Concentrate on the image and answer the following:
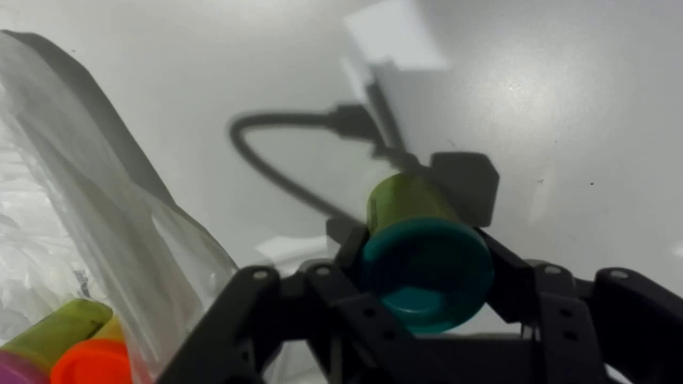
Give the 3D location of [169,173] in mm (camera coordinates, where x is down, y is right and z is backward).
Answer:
(-10, -86, -194)

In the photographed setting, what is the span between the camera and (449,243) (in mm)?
138

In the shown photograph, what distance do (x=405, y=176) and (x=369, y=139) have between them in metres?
0.024

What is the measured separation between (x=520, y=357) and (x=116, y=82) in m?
0.189

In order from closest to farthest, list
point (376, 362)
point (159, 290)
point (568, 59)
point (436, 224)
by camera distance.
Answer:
point (376, 362), point (436, 224), point (568, 59), point (159, 290)

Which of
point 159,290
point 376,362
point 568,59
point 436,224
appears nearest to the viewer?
point 376,362

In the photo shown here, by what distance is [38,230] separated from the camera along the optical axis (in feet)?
0.667

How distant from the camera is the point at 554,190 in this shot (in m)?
0.184

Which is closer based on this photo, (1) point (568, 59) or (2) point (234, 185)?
(1) point (568, 59)

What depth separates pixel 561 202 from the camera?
18.6cm

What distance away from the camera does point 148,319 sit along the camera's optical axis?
0.172 meters

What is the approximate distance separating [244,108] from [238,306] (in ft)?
0.337

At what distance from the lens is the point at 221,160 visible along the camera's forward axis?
18.9 cm

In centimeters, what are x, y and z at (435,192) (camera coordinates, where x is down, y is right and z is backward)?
(-0.1, 4.0, -17.0)

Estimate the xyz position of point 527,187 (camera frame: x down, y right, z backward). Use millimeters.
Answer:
(-3, 86, -184)

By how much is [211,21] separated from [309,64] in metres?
0.044

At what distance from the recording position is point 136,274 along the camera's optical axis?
0.565 feet

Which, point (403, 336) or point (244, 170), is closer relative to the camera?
point (403, 336)

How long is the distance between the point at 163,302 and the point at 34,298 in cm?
10.4

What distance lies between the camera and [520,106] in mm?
169

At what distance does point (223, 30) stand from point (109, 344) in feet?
0.480

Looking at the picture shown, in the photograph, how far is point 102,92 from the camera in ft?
0.588
